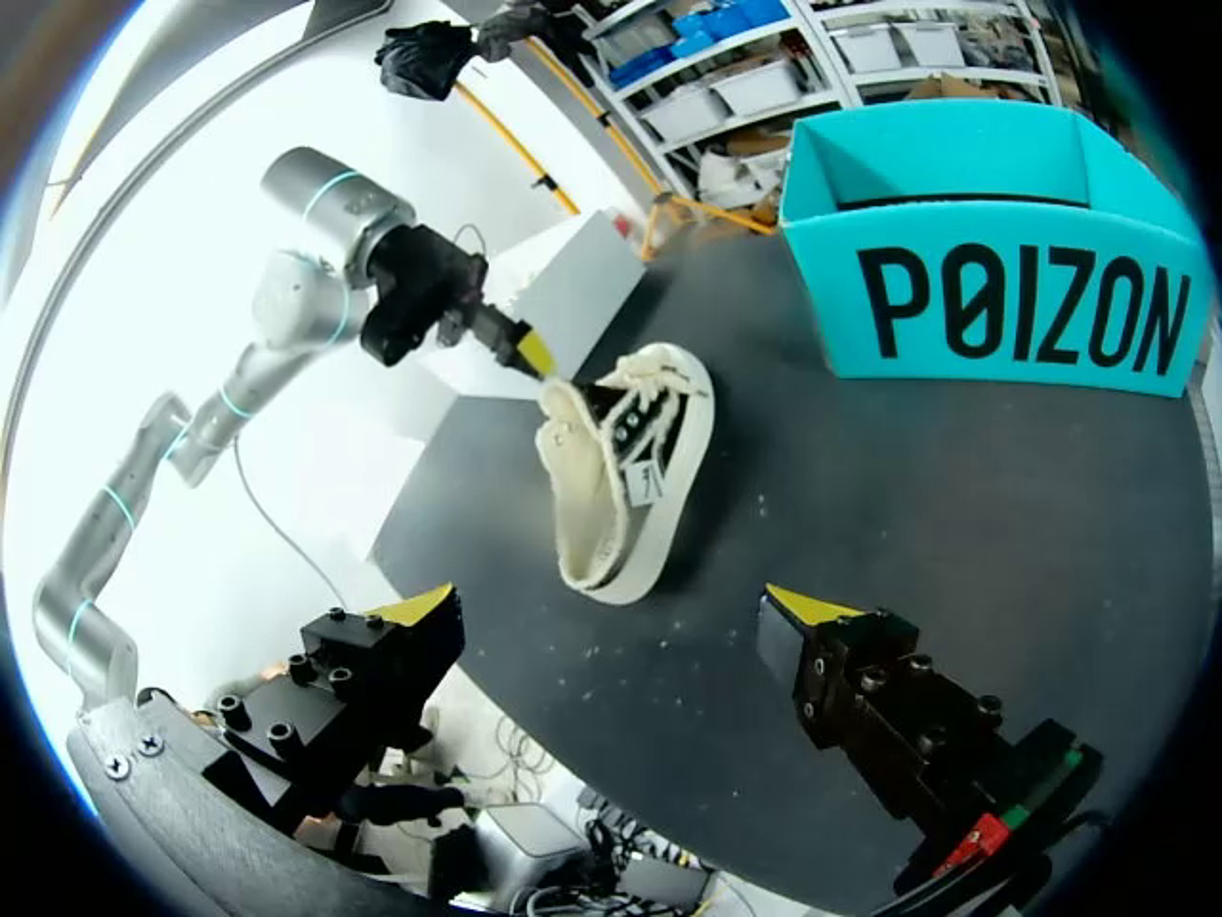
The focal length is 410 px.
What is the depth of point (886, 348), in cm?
25.5
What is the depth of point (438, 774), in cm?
116.1
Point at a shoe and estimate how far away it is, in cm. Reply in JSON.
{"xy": [621, 469], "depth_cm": 30.3}
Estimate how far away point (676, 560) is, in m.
0.317
